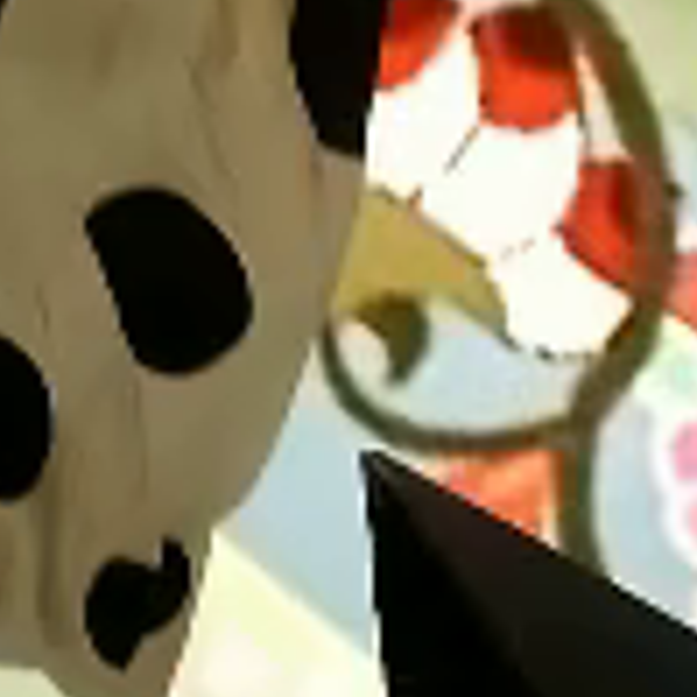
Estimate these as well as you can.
Q1. Not the pixel distance, the real one: how far is the spot at pixel (447, 348) from the spot at pixel (672, 496)? Use mm. Return JSON.
A1. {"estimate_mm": 42}

Q2. Range to the spot at pixel (390, 172)? Use mm. Return JSON.
A2. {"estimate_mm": 268}

Q3. Checking: how far is the spot at pixel (517, 362) from the spot at pixel (510, 249)? Use mm. Return JSON.
A3. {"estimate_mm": 18}

Q4. Please give distance of the spot at pixel (440, 73) from the spot at pixel (510, 193). Use mm. Return JSON.
A4. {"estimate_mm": 22}

